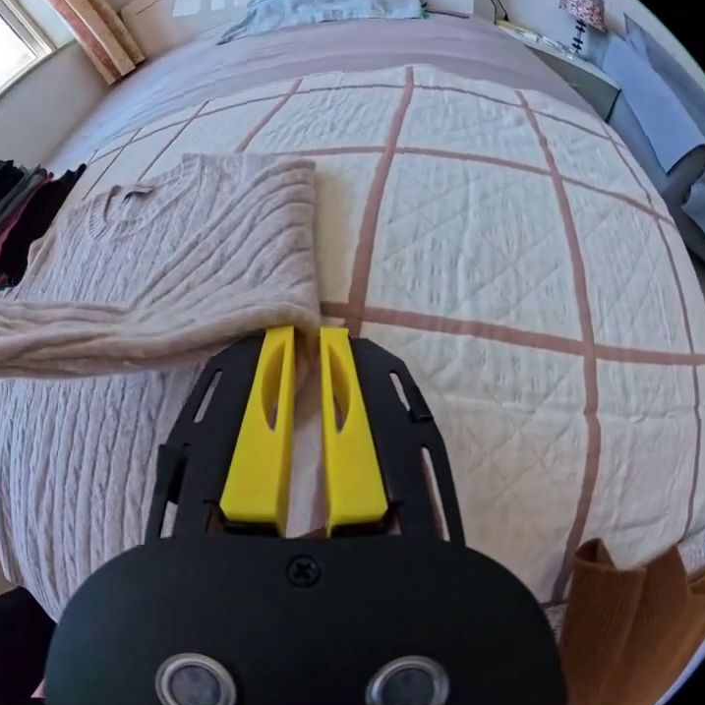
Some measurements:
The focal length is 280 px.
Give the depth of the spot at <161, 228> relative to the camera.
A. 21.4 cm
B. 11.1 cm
A
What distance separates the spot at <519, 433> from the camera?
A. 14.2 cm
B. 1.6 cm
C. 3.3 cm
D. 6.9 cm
A
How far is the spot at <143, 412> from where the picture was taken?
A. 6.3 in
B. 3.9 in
A
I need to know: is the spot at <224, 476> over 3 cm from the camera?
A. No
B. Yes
B
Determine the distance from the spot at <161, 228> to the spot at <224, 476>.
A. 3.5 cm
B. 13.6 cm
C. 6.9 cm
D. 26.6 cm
D
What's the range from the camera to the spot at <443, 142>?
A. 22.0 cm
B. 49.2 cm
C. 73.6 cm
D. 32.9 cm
A
